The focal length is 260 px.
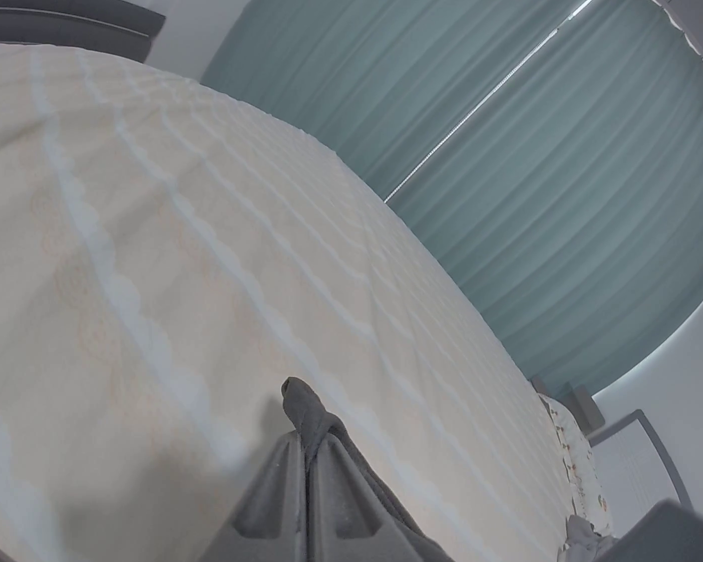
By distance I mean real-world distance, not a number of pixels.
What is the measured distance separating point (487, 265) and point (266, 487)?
1.450 metres

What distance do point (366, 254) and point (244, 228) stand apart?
8.77 inches

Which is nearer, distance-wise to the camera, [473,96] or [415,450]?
[415,450]

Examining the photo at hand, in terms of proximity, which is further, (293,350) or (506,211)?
(506,211)

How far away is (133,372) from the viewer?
0.078m

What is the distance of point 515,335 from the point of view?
4.460ft

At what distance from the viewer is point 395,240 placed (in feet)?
2.175

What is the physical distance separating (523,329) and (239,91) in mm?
2258

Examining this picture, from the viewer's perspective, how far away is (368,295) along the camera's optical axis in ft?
0.994

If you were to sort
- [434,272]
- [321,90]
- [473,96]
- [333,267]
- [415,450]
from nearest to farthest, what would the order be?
[415,450]
[333,267]
[434,272]
[473,96]
[321,90]

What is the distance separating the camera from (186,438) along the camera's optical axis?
7.8 centimetres

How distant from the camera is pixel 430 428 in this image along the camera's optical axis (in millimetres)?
218

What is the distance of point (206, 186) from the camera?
0.679 ft

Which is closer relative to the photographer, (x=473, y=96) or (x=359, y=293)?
(x=359, y=293)

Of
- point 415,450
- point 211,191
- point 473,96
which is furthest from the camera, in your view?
point 473,96

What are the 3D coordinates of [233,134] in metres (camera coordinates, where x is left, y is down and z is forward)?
(0.179, -0.238, 0.360)

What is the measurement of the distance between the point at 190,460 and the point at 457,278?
1436mm

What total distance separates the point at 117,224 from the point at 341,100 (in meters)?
1.504

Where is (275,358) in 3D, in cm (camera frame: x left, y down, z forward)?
(4.4, 4.5, 14.3)

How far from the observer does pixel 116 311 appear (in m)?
0.087

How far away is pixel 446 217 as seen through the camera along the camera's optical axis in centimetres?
130.0

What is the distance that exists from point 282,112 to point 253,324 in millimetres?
1658

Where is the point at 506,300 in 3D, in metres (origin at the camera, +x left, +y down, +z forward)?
(-0.835, 0.088, 1.320)
